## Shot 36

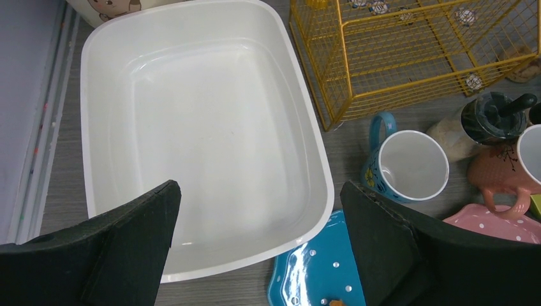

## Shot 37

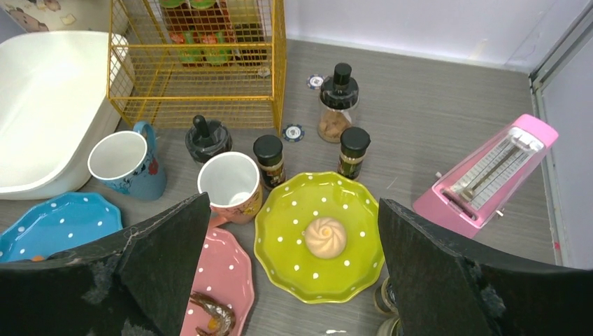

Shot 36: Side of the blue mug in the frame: right.
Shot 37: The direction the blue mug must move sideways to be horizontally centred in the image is right.
